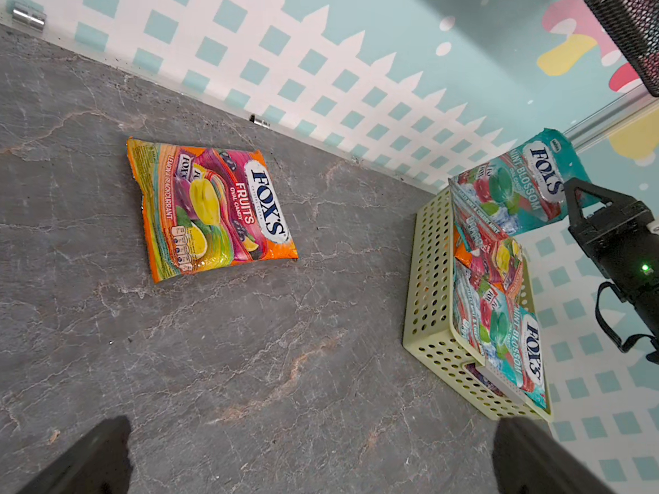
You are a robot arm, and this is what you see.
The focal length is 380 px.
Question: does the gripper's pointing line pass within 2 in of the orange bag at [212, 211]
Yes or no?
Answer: no

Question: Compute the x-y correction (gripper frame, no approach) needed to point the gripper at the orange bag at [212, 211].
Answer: left: 3.7 in, down: 2.7 in

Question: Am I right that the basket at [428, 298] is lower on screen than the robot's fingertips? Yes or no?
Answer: no

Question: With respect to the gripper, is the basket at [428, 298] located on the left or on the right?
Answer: right

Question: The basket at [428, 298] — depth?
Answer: 19.7 in

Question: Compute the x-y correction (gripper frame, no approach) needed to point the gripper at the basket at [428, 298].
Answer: right: 6.3 in, down: 8.5 in

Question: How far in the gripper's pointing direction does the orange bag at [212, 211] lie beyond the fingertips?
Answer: 11.3 in

